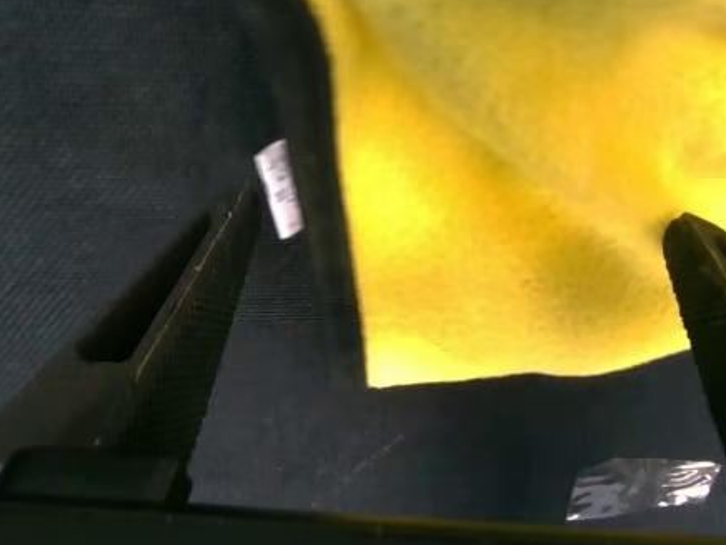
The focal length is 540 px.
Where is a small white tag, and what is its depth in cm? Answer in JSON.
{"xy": [272, 159], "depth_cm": 13.0}
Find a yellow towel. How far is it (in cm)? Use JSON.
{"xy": [578, 100], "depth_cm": 11.9}
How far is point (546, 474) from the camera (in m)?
0.189
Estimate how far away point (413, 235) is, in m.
0.138
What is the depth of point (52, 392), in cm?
7.0
